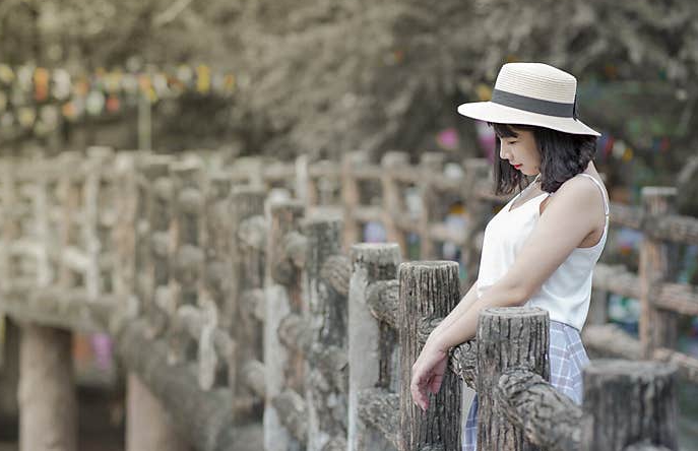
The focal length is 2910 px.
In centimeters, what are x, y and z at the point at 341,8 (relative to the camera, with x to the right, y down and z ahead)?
(-6, -197, 2649)

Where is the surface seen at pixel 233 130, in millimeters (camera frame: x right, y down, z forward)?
(-1630, -1337, 40985)

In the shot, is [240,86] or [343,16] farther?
[240,86]

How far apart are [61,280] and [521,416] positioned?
16948mm

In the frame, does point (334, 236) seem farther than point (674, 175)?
No

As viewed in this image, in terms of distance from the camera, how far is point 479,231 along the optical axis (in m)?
16.4

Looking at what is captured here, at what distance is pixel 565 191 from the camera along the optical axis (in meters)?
6.55

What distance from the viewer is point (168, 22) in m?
37.5

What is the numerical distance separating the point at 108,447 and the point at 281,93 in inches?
152

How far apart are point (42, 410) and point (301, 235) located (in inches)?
484

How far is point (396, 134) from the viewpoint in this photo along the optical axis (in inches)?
1013

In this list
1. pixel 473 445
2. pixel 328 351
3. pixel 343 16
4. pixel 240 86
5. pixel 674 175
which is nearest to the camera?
pixel 473 445

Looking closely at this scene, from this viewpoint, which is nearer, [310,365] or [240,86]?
[310,365]

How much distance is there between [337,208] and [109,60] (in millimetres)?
19657

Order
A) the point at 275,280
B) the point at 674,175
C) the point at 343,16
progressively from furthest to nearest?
the point at 343,16
the point at 674,175
the point at 275,280

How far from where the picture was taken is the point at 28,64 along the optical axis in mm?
39361

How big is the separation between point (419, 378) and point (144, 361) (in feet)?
33.8

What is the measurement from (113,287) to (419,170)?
4.16m

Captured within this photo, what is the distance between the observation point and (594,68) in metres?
22.6

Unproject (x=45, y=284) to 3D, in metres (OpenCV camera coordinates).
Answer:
(-2.41, 0.47, 23.06)

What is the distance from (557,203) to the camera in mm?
6538

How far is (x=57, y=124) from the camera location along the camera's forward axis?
43320 millimetres

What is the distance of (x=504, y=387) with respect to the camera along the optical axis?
232 inches
